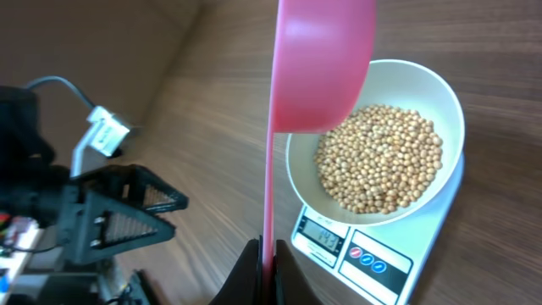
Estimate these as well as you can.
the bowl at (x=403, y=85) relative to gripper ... Right by 13.6 cm, up by 1.8 cm and forward by 20.9 cm
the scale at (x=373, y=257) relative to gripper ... Right by 11.3 cm, down by 15.4 cm and forward by 15.0 cm
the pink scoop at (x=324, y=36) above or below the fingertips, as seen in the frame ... Above
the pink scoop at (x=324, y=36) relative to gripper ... Right by 1.8 cm, up by 6.8 cm and forward by 2.2 cm
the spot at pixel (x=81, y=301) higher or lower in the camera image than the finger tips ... Lower
